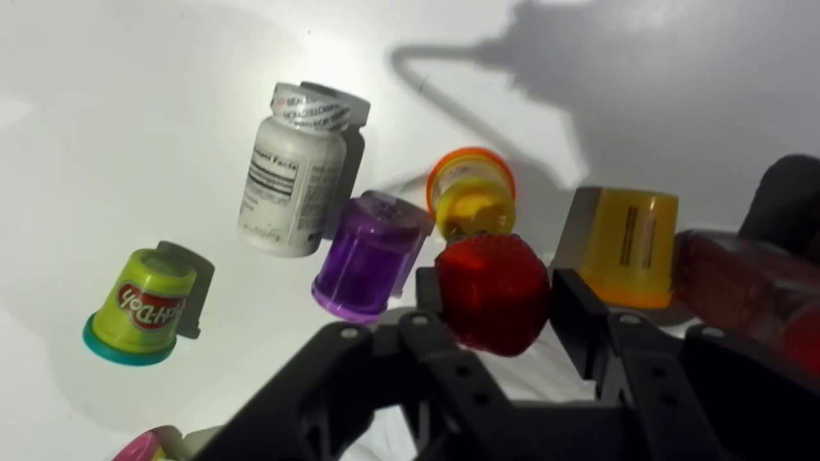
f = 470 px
depth from camera for the purple container
A rough figure will do.

10 inches

Tell me how long the white bottle is, end to end. A rough figure will do.

3 inches

From where this photo was taken, how far away is the white bottle? A rough figure will do.

9 inches

